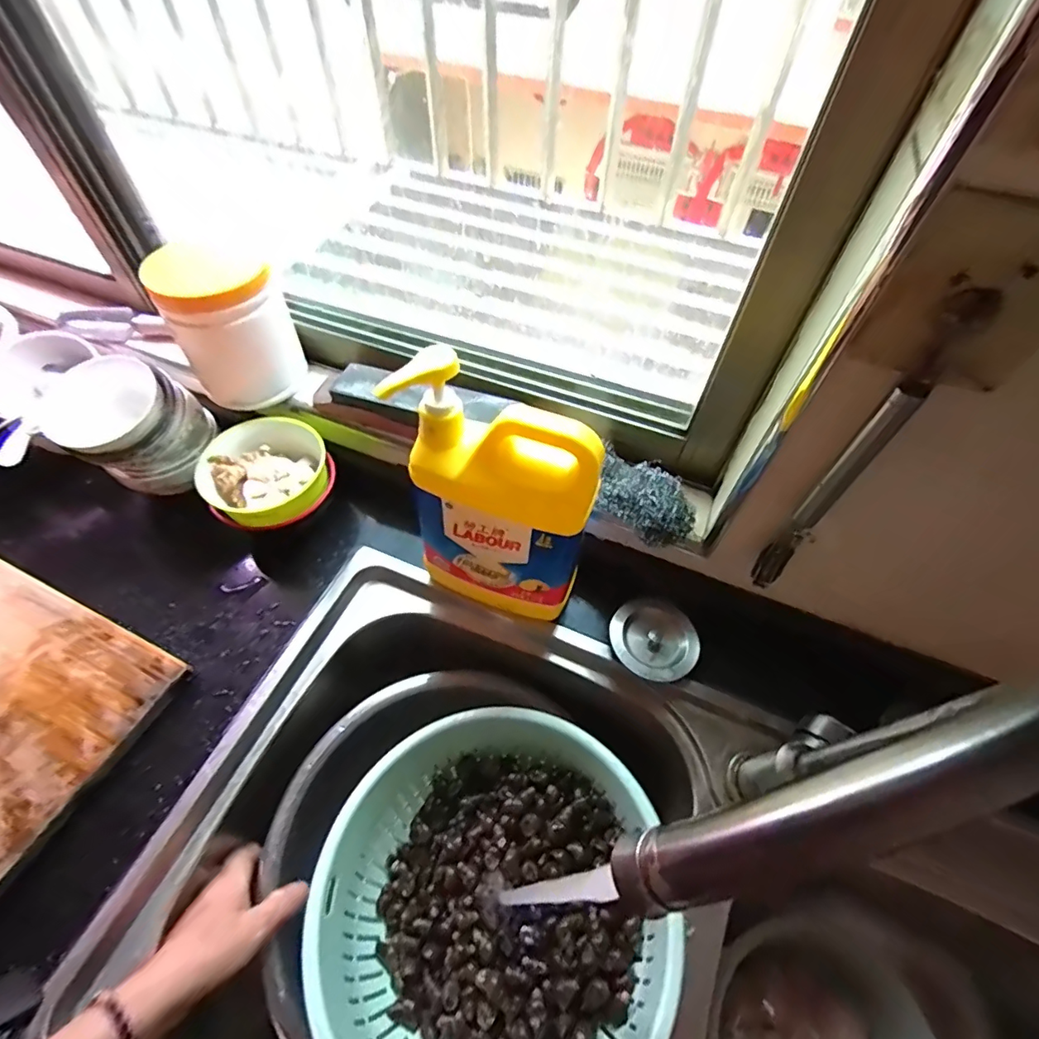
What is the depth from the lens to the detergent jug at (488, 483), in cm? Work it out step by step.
Edge pixels: (450, 347), (452, 591)
Physical size parallel to the image plane ≈ 20.5 cm
Size in pixels = √((452 − 450)² + (591 − 347)²) = 244 px
Focal length ≈ 510 px
Distance from the camera = focal length × physical size ÷ size in pixels = 510 × 20.5 ÷ 244 = 42.8 cm
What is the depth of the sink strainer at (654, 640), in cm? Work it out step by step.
Edge pixels: (608, 640), (700, 640)
Physical size parallel to the image plane ≈ 8.8 cm
Size in pixels = 700 − 608 = 92 px
Distance from the camera = focal length × physical size ÷ size in pixels = 510 × 8.8 ÷ 92 = 48.8 cm
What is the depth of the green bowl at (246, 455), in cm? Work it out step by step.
Edge pixels: (194, 474), (335, 474)
Physical size parallel to the image plane ≈ 14.6 cm
Size in pixels = 335 − 194 = 141 px
Distance from the camera = focal length × physical size ÷ size in pixels = 510 × 14.6 ÷ 141 = 52.8 cm
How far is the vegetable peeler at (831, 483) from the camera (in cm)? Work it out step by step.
Edge pixels: (921, 381), (754, 585)
Physical size parallel to the image plane ≈ 18.0 cm
Size in pixels = √((921 − 754)² + (585 − 381)²) = 264 px
Distance from the camera = focal length × physical size ÷ size in pixels = 510 × 18.0 ÷ 264 = 34.8 cm
